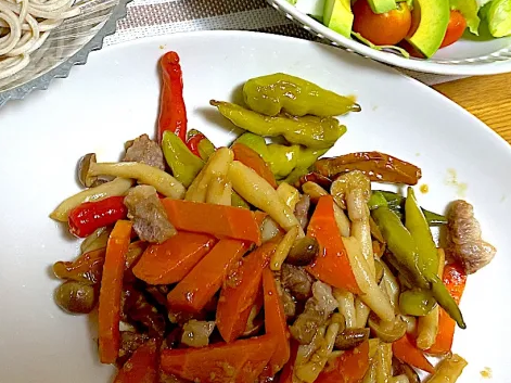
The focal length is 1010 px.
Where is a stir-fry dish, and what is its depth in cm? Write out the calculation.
Pixel: (269, 280)
Edge pixels: (80, 192), (461, 371)
Size in pixels = √((461 − 80)² + (371 − 192)²) = 421 px
Physical size ≈ 16.2 cm
Distance = focal length × physical size ÷ size in pixels = 1010 × 16.2 ÷ 421 = 38.9 cm
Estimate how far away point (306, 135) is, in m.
0.420
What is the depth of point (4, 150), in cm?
39.1
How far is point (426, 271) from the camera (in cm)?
40.1
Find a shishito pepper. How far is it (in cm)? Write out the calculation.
Pixel: (284, 125)
Edge pixels: (211, 103), (340, 137)
Size in pixels = √((340 − 211)² + (137 − 103)²) = 133 px
Physical size ≈ 5.5 cm
Distance = focal length × physical size ÷ size in pixels = 1010 × 5.5 ÷ 133 = 41.8 cm
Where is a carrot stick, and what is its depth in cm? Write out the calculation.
Pixel: (112, 292)
Edge pixels: (105, 364), (119, 221)
Size in pixels = √((119 − 105)² + (364 − 221)²) = 144 px
Physical size ≈ 5.3 cm
Distance = focal length × physical size ÷ size in pixels = 1010 × 5.3 ÷ 144 = 37.2 cm
